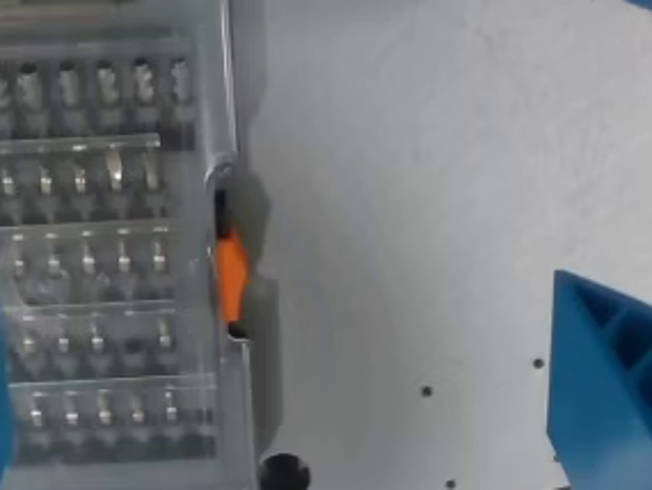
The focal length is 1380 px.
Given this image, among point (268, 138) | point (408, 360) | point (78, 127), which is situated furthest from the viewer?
point (408, 360)

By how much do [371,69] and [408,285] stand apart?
69mm

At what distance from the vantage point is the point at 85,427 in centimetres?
41.6

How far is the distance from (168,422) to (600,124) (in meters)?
0.16

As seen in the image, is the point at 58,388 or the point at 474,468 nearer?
the point at 58,388

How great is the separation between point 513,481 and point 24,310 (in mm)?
169

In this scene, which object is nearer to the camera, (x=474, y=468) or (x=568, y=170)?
(x=568, y=170)

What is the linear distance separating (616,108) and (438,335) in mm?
87

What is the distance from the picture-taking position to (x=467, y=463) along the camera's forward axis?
1.472ft

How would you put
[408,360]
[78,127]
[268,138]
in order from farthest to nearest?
[408,360] → [268,138] → [78,127]

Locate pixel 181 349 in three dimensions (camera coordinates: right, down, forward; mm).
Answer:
(-43, 31, 409)

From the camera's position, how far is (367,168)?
40.9cm

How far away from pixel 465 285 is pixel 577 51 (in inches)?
3.06

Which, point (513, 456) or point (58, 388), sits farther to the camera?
point (513, 456)

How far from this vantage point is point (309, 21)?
391 millimetres

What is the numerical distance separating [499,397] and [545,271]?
1.77 inches

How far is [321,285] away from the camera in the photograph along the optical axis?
42.3 centimetres

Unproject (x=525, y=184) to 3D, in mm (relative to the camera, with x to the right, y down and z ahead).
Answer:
(59, -18, 413)

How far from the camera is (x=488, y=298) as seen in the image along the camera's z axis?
427mm

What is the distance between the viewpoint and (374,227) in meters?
0.42

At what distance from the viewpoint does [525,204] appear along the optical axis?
415 millimetres

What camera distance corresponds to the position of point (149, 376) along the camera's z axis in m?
0.41

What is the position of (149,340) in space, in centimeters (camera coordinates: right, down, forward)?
(-5.2, 2.8, 40.7)
